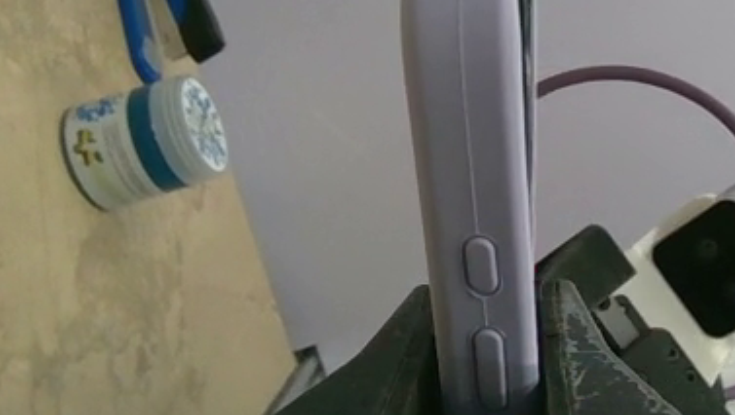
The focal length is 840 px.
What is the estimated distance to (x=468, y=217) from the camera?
0.297 feet

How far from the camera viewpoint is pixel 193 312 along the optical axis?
0.61 meters

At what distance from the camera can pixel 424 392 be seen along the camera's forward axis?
0.10 meters

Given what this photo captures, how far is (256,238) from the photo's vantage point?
0.82 m

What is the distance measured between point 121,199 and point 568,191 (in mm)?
417

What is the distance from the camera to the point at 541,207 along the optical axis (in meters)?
0.78

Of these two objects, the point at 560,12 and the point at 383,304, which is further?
the point at 383,304

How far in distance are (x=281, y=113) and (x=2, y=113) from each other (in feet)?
1.20

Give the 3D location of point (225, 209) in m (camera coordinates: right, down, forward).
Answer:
(-0.113, 0.000, 0.737)

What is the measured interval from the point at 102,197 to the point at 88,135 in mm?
37

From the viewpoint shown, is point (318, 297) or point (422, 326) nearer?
point (422, 326)

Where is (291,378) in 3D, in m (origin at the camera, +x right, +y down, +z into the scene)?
(-0.061, 0.149, 0.771)

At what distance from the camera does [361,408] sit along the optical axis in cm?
9.0

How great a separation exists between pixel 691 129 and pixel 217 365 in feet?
1.52

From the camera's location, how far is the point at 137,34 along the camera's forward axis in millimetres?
645

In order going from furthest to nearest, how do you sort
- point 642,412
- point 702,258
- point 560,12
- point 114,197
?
point 560,12
point 114,197
point 702,258
point 642,412

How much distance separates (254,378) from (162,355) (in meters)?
0.15

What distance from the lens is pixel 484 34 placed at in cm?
8.2

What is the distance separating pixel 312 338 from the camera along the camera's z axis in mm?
831

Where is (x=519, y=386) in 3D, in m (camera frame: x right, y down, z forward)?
(0.018, 0.021, 0.096)

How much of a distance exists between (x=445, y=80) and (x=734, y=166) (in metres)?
0.75

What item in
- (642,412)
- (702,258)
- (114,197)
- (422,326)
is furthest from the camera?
(114,197)
